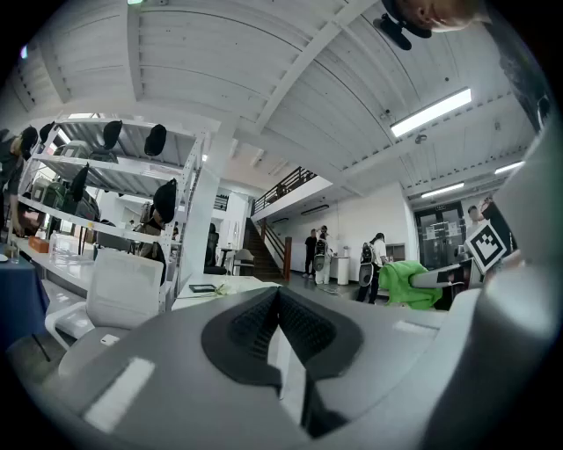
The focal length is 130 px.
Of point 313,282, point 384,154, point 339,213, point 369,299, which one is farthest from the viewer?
point 339,213

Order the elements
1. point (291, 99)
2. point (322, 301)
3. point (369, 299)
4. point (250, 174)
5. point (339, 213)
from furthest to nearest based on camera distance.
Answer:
point (250, 174), point (339, 213), point (369, 299), point (291, 99), point (322, 301)

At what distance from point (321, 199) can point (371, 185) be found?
1562mm

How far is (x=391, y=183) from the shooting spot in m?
2.77

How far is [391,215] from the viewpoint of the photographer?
8.784ft

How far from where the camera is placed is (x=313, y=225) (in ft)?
15.37

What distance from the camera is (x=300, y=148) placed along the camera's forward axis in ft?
7.10

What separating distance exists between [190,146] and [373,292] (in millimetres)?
3668

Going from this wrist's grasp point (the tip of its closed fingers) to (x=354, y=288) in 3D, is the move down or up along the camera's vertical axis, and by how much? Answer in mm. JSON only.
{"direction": "down", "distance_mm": 1461}

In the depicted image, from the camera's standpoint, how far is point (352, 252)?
10.975 ft

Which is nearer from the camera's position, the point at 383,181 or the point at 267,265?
the point at 383,181

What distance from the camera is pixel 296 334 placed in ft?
0.25

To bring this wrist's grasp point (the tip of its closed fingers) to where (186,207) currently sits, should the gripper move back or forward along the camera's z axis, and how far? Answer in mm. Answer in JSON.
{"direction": "forward", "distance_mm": 989}

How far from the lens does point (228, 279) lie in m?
1.02

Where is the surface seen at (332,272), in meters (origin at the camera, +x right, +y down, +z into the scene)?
(1.626, 1.517, 3.615)

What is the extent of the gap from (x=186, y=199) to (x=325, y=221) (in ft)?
13.34

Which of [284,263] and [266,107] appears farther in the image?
[284,263]

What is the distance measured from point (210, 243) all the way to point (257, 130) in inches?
73.85

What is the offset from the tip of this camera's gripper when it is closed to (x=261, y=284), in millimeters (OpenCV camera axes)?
(-138, 440, 871)

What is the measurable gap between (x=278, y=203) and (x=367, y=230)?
3.10 m

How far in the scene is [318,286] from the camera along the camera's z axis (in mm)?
3119

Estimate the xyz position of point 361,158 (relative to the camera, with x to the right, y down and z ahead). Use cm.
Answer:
(167.0, -128.0, 226.0)

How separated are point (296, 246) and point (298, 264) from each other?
72.6 cm

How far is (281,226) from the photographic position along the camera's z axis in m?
6.13

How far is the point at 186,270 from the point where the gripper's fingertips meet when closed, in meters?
1.30

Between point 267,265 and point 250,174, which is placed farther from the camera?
point 250,174

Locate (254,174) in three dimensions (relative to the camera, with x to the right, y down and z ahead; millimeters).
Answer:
(-1265, -2572, 6842)
